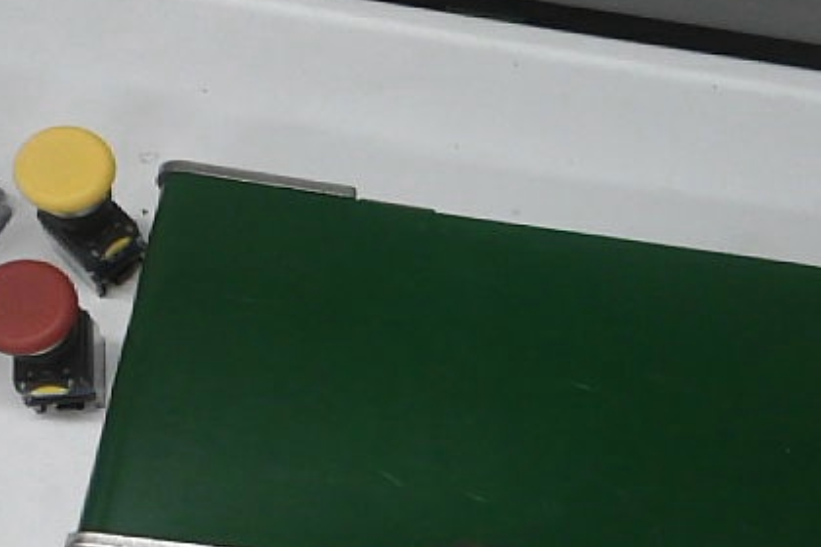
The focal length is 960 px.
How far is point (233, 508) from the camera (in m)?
0.34
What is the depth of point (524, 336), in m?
0.38
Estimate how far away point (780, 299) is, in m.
0.40
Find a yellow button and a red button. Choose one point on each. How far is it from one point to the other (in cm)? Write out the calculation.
Yellow button: at (65, 165), depth ≈ 37.5 cm
Red button: at (22, 307), depth ≈ 35.2 cm
Offset in the image plane ≈ 5.8 cm
Depth offset = 37.5 - 35.2 = 2.3 cm
Total distance = √(offset in the image plane² + depth offset²) = √(5.8² + 2.3²) = 6.2 cm
